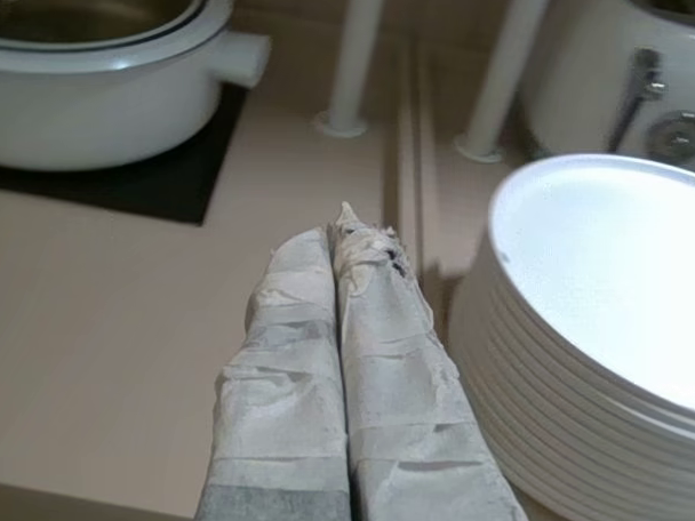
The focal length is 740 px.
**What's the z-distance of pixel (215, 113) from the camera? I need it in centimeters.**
67.8 cm

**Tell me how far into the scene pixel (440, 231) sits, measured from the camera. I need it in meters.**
0.597 m

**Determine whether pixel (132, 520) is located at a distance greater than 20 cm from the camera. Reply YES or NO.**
YES

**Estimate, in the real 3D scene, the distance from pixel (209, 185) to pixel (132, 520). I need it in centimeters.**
29.0 cm

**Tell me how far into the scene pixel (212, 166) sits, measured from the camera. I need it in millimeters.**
617 mm

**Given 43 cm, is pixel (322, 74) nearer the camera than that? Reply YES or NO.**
NO

